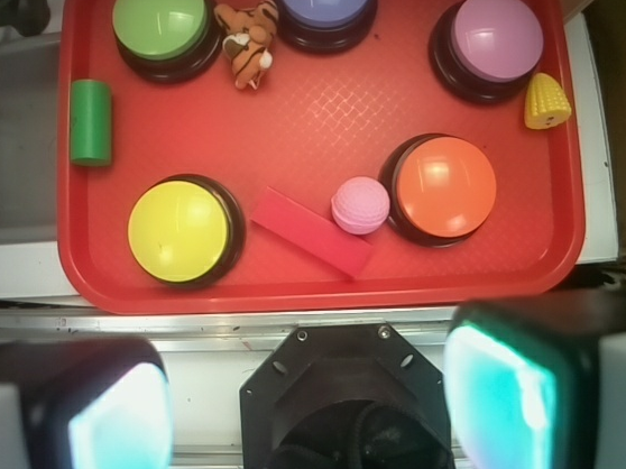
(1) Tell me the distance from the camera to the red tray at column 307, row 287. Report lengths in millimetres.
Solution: The distance from the camera to the red tray at column 307, row 287 comes out to 281 mm.
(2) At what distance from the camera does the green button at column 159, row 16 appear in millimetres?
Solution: The distance between the lens and the green button at column 159, row 16 is 253 mm.
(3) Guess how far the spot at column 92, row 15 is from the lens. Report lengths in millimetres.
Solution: The camera sees the spot at column 92, row 15 at a depth of 287 mm.
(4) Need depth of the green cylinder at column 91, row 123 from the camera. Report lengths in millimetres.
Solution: The green cylinder at column 91, row 123 lies at roughly 259 mm from the camera.
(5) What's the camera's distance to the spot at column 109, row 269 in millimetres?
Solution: From where the picture was taken, the spot at column 109, row 269 is about 281 mm away.
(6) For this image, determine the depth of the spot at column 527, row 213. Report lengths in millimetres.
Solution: The spot at column 527, row 213 appears at a camera distance of 291 mm.
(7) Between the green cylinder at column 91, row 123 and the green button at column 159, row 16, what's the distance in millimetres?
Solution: The distance from the green cylinder at column 91, row 123 to the green button at column 159, row 16 is 92 mm.
